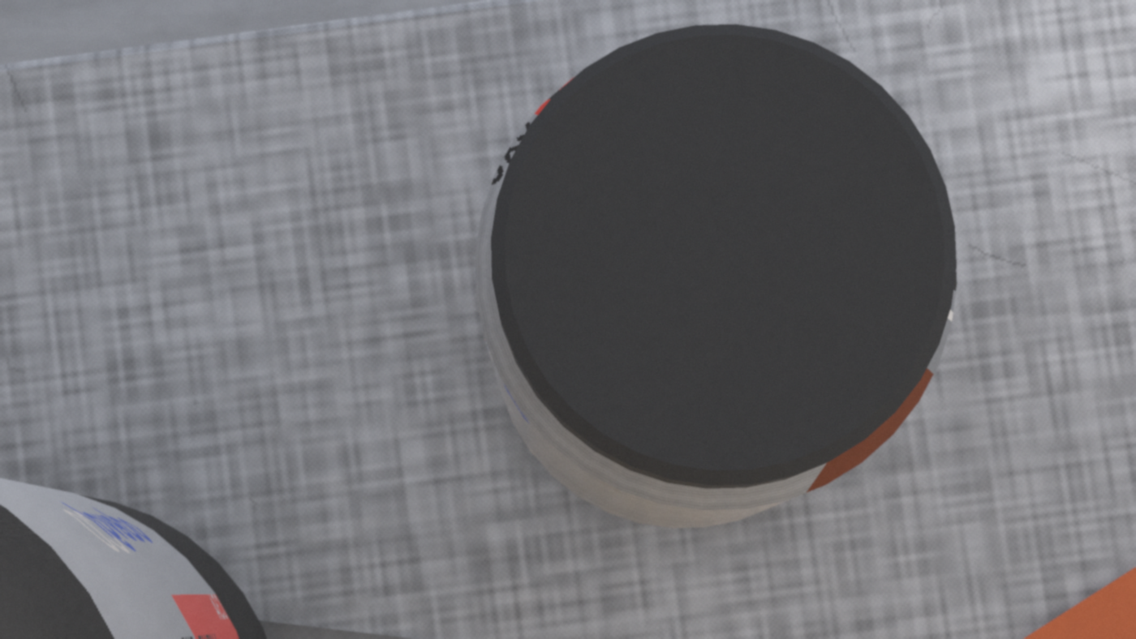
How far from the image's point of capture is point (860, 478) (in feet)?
1.56

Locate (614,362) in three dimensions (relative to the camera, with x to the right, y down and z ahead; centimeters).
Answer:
(0.7, 0.6, 34.8)

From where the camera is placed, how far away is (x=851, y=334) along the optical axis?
1.143 feet

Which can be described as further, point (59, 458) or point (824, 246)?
point (59, 458)

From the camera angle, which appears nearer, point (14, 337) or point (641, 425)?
point (641, 425)

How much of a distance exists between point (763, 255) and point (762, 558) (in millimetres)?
135

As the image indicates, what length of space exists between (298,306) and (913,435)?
0.12m

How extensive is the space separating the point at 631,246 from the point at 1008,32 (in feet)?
0.53

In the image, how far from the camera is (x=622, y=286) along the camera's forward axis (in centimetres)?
34.9

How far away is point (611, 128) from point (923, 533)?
0.15 meters

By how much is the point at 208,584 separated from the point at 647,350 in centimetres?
12.1

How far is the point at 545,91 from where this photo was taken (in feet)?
1.58

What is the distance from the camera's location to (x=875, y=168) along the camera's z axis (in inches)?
13.82

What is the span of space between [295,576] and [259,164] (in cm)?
8.0

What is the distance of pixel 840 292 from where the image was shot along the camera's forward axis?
0.35m

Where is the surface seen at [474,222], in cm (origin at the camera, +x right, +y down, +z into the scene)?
(-1.8, -1.9, 48.0)

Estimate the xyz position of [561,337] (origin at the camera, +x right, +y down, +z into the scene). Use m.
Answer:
(-0.001, 0.003, 0.348)

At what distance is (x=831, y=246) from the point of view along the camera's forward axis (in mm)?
350

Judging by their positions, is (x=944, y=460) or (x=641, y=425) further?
(x=944, y=460)

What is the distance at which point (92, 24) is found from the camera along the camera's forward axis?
2.980 ft

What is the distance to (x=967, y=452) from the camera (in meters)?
0.47
